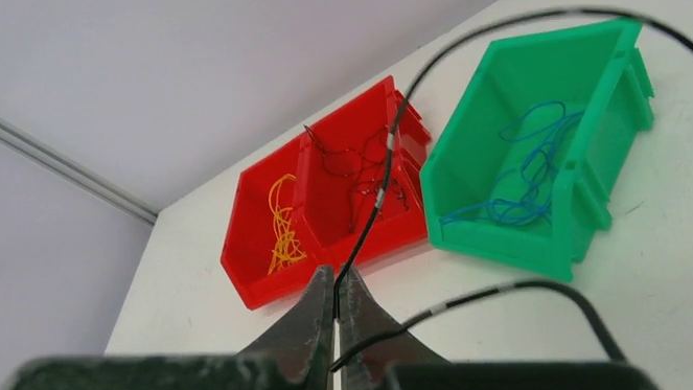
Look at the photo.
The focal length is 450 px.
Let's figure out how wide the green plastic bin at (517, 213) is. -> 5.1 in or so.
